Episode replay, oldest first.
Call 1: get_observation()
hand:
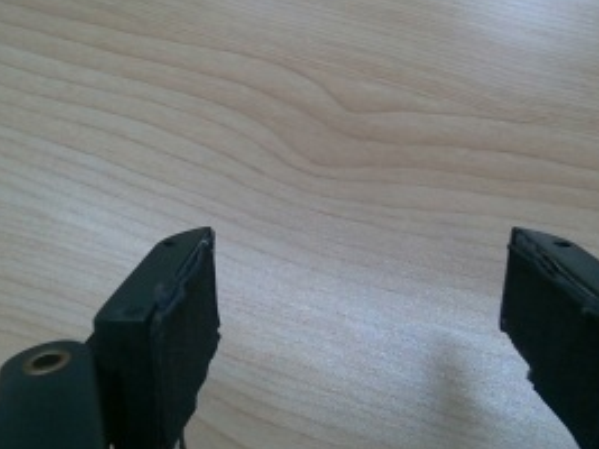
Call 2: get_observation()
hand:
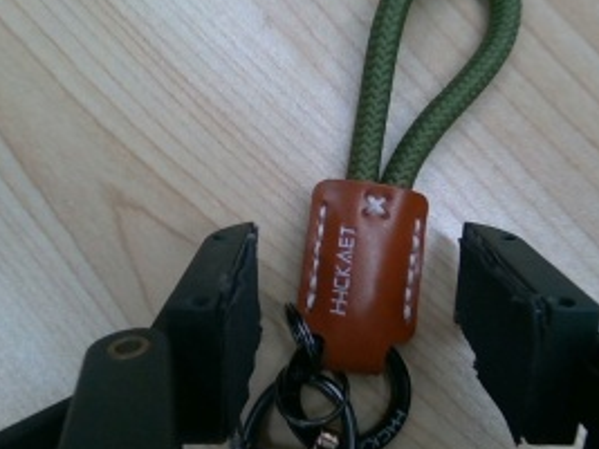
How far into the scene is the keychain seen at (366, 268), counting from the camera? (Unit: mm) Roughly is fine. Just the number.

99

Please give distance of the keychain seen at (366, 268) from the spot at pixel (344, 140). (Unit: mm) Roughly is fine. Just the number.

33

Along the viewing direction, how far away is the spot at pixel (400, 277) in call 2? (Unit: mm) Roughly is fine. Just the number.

101

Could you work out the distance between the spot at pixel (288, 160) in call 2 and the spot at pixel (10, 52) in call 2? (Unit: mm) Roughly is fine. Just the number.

72

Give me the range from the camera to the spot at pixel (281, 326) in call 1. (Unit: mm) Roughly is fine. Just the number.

135

